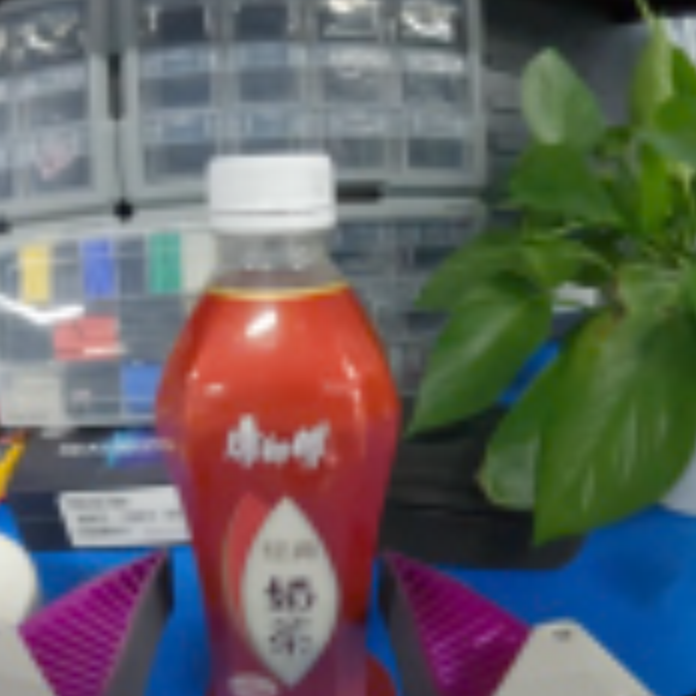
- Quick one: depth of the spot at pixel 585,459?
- 7.6 in
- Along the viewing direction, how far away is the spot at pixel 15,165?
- 12.4 in
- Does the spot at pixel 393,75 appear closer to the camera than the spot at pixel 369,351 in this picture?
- no
